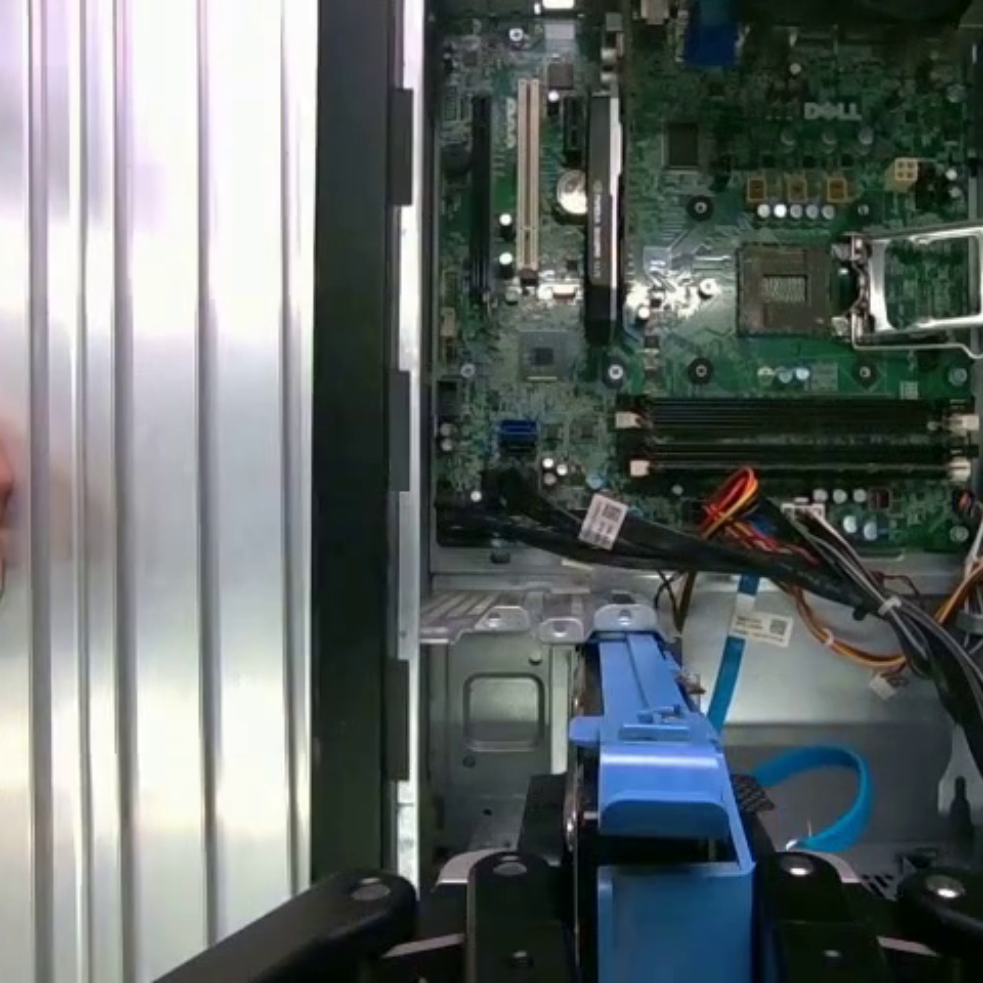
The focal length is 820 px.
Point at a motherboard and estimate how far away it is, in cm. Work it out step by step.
Location: (654, 189)
Edge pixels: (703, 498), (707, 44)
Apparent span = √((707 - 703)² + (498 - 44)²) = 454 px
Actual span ≈ 20.5 cm
Distance from the camera = focal length · actual span / apparent span = 820 · 20.5 / 454 = 37.0 cm
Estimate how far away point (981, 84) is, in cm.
37.3
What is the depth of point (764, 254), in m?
0.369
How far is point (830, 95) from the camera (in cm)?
37.2
